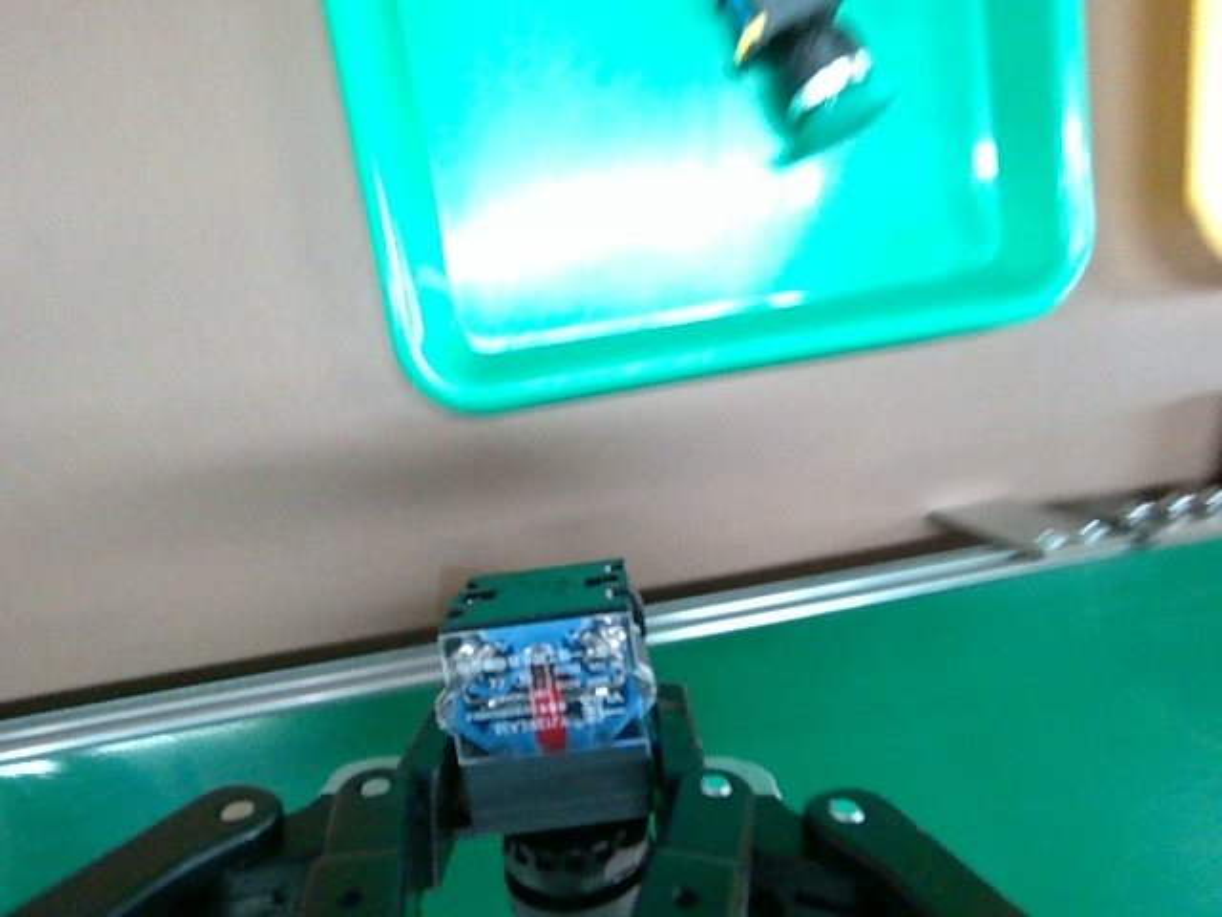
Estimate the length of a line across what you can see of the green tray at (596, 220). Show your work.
Physical size ≈ 25.4 cm
Opposite edges: (369, 205), (1091, 205)
Size in the image = 1091 - 369 = 722 px
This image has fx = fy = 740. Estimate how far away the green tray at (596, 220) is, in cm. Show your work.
Distance = focal length × physical size / size in the image = 740 × 25.4 / 722 = 26.0 cm
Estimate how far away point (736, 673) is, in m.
0.23
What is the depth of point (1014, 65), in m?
0.27
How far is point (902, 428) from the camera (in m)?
0.30
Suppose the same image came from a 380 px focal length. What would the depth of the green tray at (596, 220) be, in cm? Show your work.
Distance = focal length × physical size / size in the image = 380 × 25.4 / 722 = 13.4 cm
